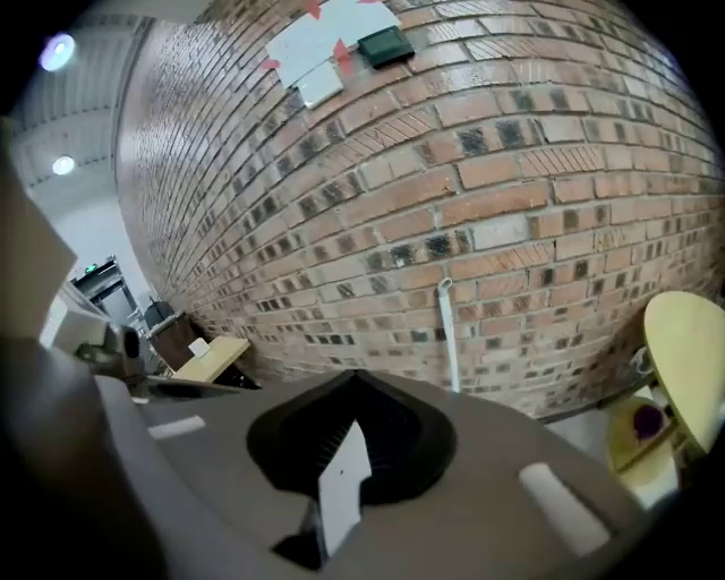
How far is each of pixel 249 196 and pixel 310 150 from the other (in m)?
0.245

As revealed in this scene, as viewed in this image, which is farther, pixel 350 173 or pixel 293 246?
pixel 293 246

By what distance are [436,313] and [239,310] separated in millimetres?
879

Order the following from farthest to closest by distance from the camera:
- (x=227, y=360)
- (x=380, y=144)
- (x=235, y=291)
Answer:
1. (x=227, y=360)
2. (x=235, y=291)
3. (x=380, y=144)

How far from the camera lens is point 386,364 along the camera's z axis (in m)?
0.565

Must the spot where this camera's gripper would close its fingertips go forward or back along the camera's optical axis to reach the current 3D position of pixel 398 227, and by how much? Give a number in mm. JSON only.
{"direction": "forward", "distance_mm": 236}

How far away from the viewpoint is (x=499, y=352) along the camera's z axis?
1.302 ft

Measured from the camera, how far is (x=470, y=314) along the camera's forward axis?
377 millimetres

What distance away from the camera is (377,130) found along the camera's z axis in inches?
10.16

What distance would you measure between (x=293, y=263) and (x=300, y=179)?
23.2cm

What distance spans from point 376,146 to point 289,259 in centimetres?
37.2

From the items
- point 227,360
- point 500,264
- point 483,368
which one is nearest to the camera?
point 500,264

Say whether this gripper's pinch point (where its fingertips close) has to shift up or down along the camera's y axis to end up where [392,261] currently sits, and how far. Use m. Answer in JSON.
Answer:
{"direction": "up", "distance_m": 0.112}

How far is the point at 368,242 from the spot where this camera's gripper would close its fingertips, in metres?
0.315

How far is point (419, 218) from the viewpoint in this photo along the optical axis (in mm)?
320

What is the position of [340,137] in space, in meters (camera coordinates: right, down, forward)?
(-0.044, -0.305, 0.282)

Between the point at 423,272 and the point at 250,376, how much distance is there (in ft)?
5.767

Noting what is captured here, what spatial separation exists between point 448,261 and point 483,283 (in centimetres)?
9.8

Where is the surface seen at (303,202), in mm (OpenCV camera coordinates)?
(-143, -206, 379)

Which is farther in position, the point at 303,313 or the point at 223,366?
the point at 223,366

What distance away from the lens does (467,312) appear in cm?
37.9

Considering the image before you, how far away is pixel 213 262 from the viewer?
643 mm

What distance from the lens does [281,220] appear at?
423 mm

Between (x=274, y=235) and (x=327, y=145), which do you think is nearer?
(x=327, y=145)

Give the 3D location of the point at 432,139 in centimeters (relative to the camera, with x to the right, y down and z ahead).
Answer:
(12.7, -26.6, 24.0)

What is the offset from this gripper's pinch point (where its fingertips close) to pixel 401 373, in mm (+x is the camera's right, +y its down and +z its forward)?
(148, 256, 459)

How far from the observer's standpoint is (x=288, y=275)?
0.515 m
